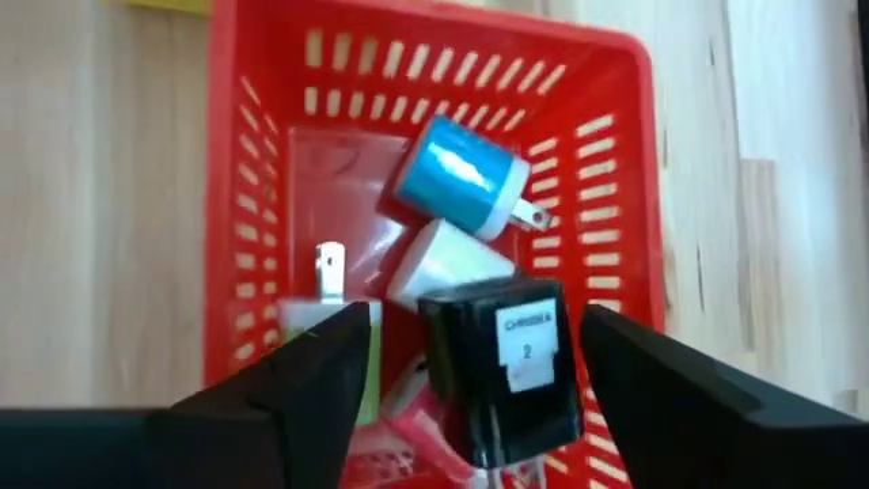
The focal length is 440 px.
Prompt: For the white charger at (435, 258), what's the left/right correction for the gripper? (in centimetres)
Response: 1.1 centimetres left to line up with the white charger at (435, 258).

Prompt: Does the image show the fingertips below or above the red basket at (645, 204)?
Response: The fingertips appear below the red basket at (645, 204) in the image.

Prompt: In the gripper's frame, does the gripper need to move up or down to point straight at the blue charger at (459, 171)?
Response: In the tool frame, pointing straight at the blue charger at (459, 171) requires the gripper to move up.

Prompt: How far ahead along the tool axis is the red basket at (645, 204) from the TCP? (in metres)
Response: Still 0.024 metres.

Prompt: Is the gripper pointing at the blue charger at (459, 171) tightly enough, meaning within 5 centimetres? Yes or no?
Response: yes

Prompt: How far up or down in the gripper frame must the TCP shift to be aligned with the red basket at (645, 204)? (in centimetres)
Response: For the arm to point straight at the red basket at (645, 204), its up/down shift in the gripper's own frame is 2.3 centimetres up.

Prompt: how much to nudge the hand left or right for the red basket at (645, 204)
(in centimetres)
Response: Approximately 4.8 centimetres right.

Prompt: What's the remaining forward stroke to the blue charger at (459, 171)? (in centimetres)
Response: Still 3.6 centimetres.

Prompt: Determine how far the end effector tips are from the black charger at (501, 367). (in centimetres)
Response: 1.6 centimetres, roughly.

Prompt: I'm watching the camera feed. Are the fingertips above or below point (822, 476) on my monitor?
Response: In the frame, the fingertips are above point (822, 476).

